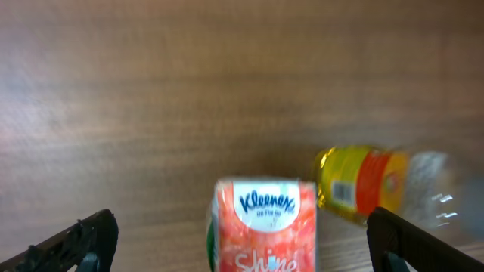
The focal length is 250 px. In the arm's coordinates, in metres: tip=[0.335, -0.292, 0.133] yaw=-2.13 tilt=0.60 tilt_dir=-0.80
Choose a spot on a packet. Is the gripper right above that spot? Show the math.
Packet: pixel (265, 211)
Going straight down, the gripper lands at: (231, 209)
Error right in the image ≈ 0.017 m
Error up in the image ≈ -0.001 m
Image right, in the arm's axes = (cos(yaw), sin(yaw)) = (cos(-2.13), sin(-2.13)) = (-0.531, -0.848)
Image up, in the arm's axes = (-sin(yaw), cos(yaw)) = (0.848, -0.531)
Move = error right × image right + error up × image up = 0.017 × (-0.531, -0.848) + (-0.001) × (0.848, -0.531) = (-0.010, -0.014) m
Target = tip + move = (0.335, -0.292) + (-0.010, -0.014) = (0.325, -0.306) m
Length of the move = √((-0.010)² + (-0.014)²) = 0.017 m
Lined up (within 0.02 m)? 0.017 < 0.02, so yes
